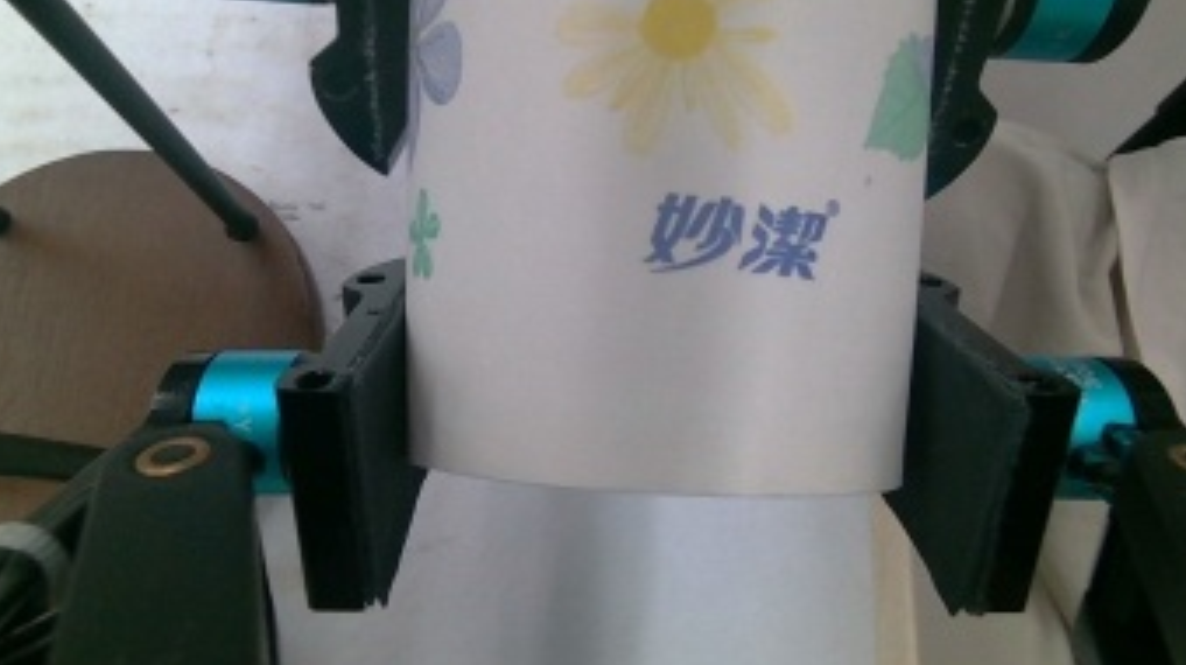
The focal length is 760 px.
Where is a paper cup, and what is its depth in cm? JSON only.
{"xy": [673, 43], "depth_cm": 5.4}
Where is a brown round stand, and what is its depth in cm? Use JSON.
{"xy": [47, 316], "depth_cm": 19.0}
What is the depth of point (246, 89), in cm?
22.3
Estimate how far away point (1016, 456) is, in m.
0.06
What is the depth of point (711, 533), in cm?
19.4
